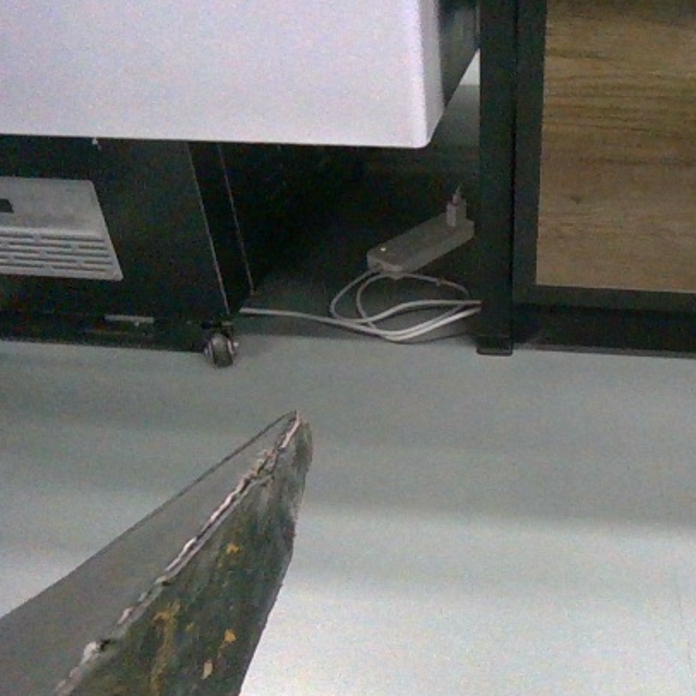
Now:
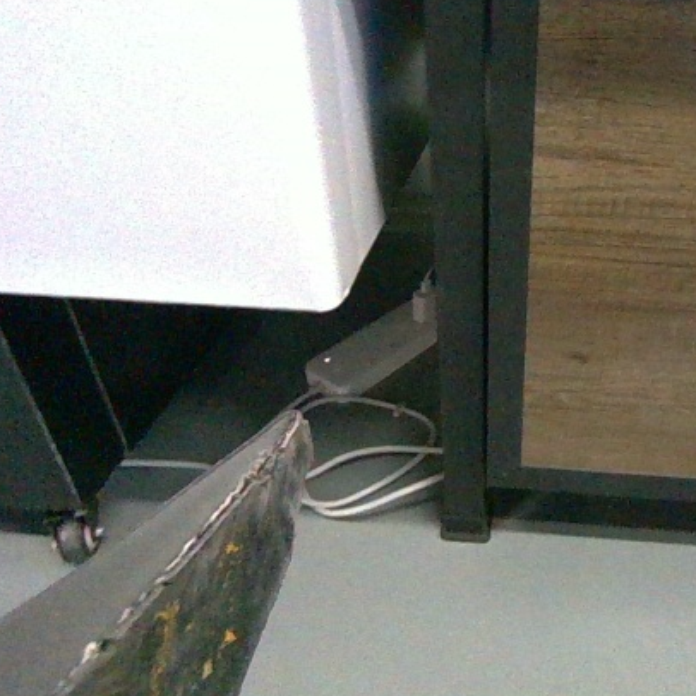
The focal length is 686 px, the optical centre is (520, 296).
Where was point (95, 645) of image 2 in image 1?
on the gripper
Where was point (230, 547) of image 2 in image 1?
on the gripper
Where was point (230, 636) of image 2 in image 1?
on the gripper
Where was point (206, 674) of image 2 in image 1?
on the gripper
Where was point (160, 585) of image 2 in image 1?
on the gripper
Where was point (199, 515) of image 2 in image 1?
on the gripper
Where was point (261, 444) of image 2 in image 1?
on the gripper
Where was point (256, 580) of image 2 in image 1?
on the gripper
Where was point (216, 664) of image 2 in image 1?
on the gripper
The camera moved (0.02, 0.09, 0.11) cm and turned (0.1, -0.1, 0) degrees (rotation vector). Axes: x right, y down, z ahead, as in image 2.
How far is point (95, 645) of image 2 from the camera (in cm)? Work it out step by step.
In image 1: it moves with the camera, so can't triangulate
Estimated depth: about 5.8 cm
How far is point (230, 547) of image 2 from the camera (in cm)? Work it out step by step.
In image 1: it moves with the camera, so can't triangulate
Estimated depth: about 7.7 cm
